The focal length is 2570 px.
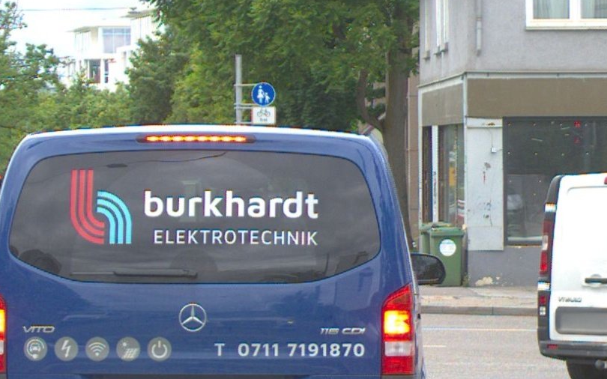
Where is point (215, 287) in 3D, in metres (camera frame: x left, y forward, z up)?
(0.34, 9.93, -0.38)

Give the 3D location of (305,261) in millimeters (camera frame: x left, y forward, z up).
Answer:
(-6, 10061, -278)

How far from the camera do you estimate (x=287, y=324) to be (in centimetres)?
997

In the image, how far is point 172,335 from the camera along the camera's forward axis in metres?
9.92

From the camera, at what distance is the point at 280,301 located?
9904 millimetres

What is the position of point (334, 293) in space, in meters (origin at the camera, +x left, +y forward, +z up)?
(-0.12, 9.96, -0.40)

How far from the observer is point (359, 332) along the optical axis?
9930 millimetres

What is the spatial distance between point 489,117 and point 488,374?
18770 mm

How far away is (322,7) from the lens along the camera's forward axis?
192ft

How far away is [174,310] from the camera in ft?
32.6

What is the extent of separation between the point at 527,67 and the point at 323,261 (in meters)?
33.8

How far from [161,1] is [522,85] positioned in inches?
804

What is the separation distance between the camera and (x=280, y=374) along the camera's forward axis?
390 inches

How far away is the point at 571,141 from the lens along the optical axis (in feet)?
144

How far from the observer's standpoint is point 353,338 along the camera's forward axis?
9931 mm
